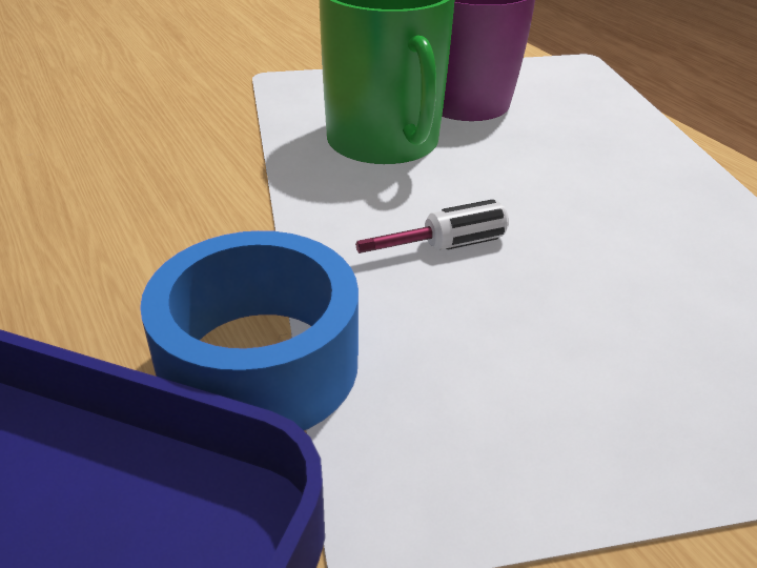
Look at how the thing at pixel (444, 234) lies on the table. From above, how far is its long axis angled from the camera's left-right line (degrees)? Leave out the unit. 21
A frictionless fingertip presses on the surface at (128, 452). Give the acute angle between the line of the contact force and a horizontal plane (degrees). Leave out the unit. 90
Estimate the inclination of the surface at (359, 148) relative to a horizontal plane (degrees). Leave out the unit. 87
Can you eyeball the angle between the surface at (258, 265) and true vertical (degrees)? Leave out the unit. 0
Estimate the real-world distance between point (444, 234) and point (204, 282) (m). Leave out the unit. 0.147
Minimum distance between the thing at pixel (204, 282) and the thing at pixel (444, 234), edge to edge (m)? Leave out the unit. 0.046
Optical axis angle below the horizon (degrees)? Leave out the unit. 39
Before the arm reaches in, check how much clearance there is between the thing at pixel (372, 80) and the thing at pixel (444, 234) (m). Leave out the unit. 0.068
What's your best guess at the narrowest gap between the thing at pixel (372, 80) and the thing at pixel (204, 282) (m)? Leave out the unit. 0.152
